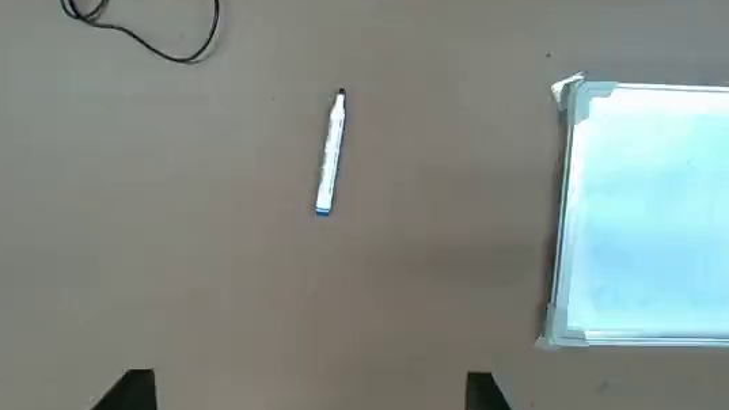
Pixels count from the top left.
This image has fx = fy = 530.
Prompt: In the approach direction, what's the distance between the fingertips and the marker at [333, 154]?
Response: About 0.418 meters.

